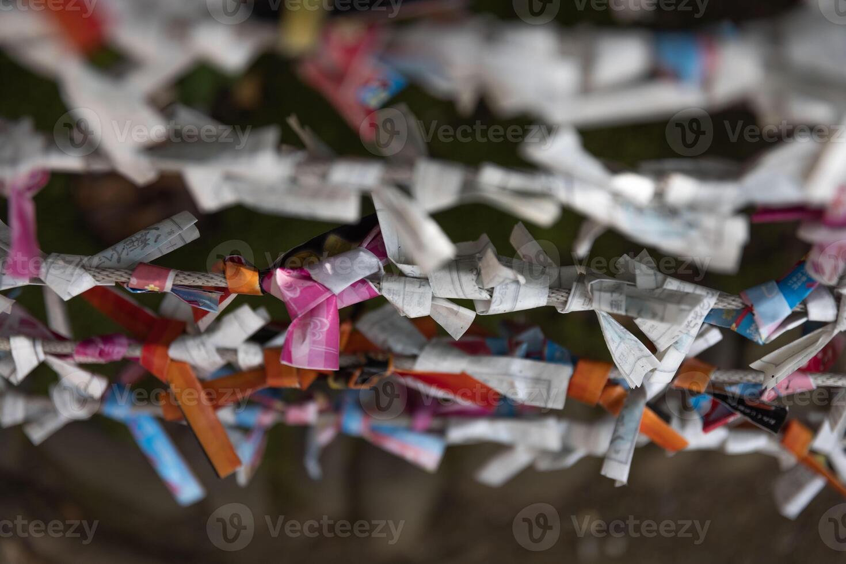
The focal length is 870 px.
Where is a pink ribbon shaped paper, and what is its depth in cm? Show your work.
Pixel: (323, 302)
Edges: (282, 363), (377, 227)
Span in the image = √((377 - 282)² + (363 - 227)²) = 166 px
Physical span ≈ 7.3 cm
Depth = focal length × physical span / span in the image = 870 × 7.3 / 166 = 38.3 cm
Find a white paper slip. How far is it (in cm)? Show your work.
Pixel: (502, 374)
Edges: (421, 353), (565, 389)
Span in the image = √((565 - 421)² + (389 - 353)²) = 148 px
Physical span ≈ 7.2 cm
Depth = focal length × physical span / span in the image = 870 × 7.2 / 148 = 42.3 cm
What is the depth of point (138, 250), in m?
0.386
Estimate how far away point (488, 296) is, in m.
0.374
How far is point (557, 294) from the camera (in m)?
0.377
